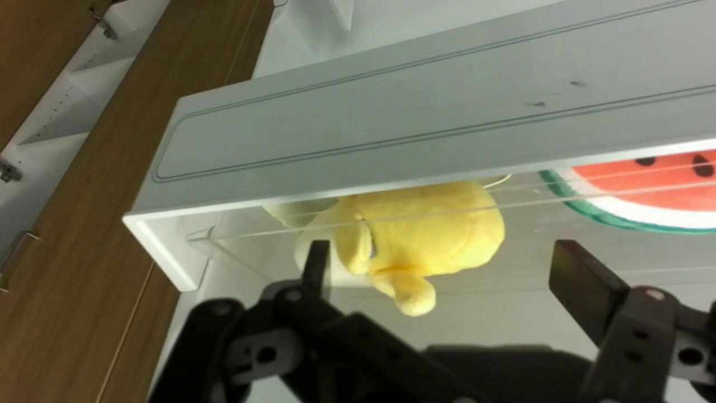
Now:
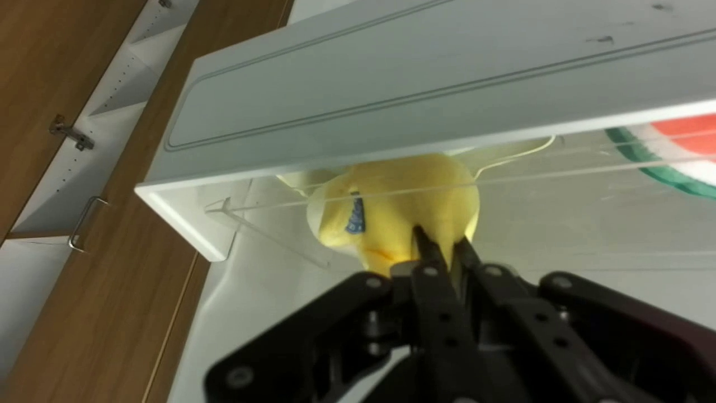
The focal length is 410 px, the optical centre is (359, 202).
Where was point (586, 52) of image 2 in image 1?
[526, 112]
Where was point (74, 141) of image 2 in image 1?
[1, 171]
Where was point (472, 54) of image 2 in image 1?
[439, 109]
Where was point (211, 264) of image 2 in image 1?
[181, 294]
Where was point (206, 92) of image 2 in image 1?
[193, 129]
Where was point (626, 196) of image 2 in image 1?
[555, 228]
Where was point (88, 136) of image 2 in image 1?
[16, 167]
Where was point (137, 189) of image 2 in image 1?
[125, 218]
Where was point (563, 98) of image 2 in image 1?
[512, 146]
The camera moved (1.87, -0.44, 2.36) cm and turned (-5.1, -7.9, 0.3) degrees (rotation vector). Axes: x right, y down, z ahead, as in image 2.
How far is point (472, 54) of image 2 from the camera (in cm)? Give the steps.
Match in image 1: (439, 109)
Lens distortion: small
With the camera's turn undone = (439, 109) rotated by (5.1, 7.9, -0.3) degrees = (502, 65)
Disparity in x = 502 - 472 = 30 px
Pixels from centre = 502 - 359 = 143 px
Depth = (focal length * move right - pixels from centre * move ahead) / disparity = (410 * 1.87 - 143 * 2.36) / 30 = (766.7 - 337.48) / 30 = 429.22 / 30 = 14.3 cm
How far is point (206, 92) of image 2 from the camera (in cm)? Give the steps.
Match in image 1: (193, 129)
Lens distortion: small
With the camera's turn undone = (193, 129) rotated by (5.1, 7.9, -0.3) degrees = (253, 95)
Disparity in x = 253 - 206 = 47 px
Pixels from centre = 253 - 359 = -106 px
Depth = (focal length * move right - pixels from centre * move ahead) / disparity = (410 * 1.87 - (-106) * 2.36) / 47 = (766.7 - (-250.16)) / 47 = 1016.86 / 47 = 21.6 cm
